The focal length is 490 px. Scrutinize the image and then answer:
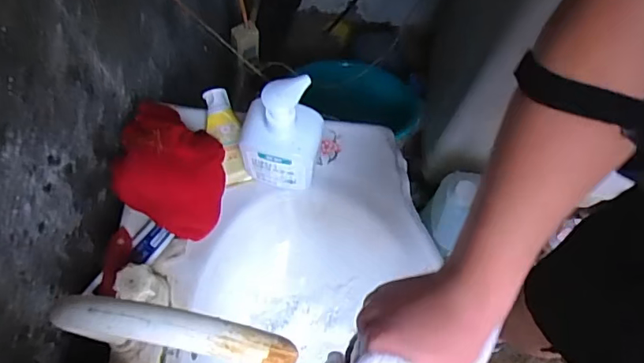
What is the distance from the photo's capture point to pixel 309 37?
4.870ft

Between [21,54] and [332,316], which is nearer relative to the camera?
[21,54]

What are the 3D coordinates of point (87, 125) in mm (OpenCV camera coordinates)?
(-242, -58, 508)

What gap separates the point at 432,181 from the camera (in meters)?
1.421

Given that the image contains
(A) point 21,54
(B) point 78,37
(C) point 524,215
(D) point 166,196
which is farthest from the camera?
(D) point 166,196

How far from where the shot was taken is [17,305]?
0.420 m

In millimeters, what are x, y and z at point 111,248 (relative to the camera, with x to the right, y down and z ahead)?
(-234, 74, 547)

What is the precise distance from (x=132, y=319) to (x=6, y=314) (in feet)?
0.603

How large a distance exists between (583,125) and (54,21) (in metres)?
0.433

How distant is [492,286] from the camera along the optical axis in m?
0.351

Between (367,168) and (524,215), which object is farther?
(367,168)

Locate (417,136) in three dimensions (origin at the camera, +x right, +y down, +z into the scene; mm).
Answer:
(280, -130, 1437)

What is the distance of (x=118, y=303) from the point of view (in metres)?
0.304

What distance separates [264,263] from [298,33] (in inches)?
38.84

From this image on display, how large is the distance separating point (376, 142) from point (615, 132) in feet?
1.161

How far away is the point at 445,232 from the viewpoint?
1.094m

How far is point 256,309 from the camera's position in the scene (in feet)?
2.167

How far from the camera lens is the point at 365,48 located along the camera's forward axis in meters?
1.569

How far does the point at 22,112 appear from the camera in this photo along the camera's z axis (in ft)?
1.320

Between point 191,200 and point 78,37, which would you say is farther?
point 191,200

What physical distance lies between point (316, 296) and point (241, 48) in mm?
619

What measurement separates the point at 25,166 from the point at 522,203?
1.300 ft

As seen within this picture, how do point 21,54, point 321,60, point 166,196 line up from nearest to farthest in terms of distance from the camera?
point 21,54, point 166,196, point 321,60
